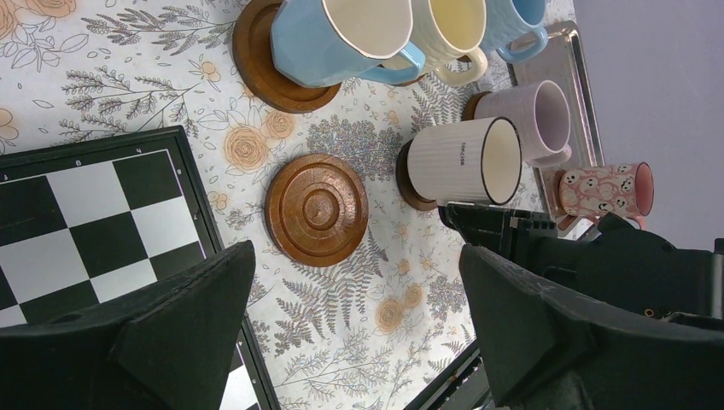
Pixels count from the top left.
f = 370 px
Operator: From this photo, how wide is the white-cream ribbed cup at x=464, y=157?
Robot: roughly 3.1 inches
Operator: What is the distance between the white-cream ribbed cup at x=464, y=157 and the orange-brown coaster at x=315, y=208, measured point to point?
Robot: roughly 5.9 inches
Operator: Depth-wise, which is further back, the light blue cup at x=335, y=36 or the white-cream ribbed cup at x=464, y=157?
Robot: the white-cream ribbed cup
